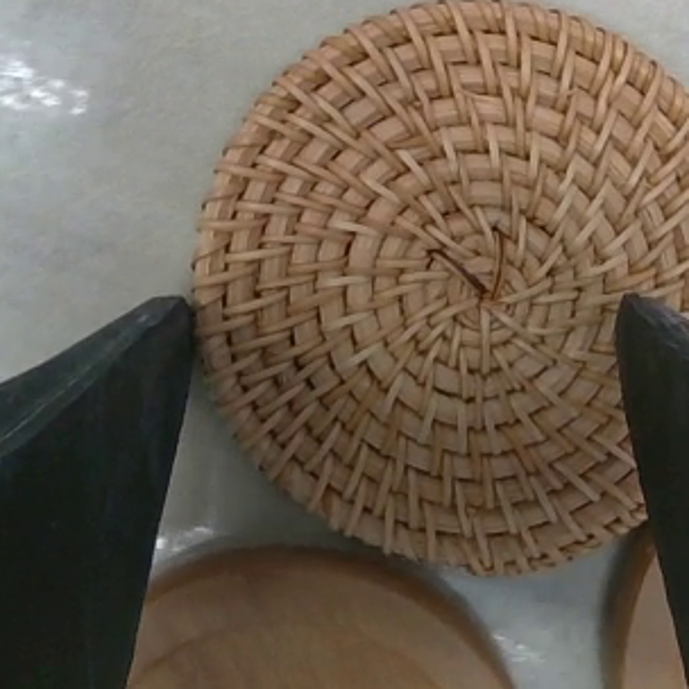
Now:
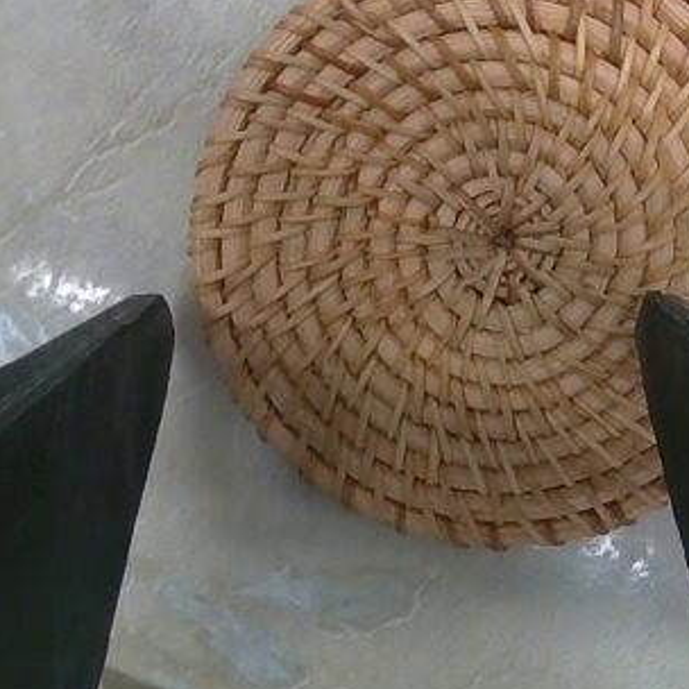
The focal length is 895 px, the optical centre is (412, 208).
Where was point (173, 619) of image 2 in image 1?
out of view
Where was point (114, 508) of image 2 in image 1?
on the gripper
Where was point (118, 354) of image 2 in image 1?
on the gripper
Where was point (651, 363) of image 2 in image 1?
on the gripper
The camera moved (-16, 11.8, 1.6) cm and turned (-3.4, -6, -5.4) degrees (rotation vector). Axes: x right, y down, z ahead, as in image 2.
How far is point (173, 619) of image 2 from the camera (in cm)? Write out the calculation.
In image 1: out of view, so can't triangulate
Depth ≈ 16.7 cm
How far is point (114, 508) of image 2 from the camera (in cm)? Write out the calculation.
In image 1: it moves with the camera, so can't triangulate
Depth ≈ 12.3 cm
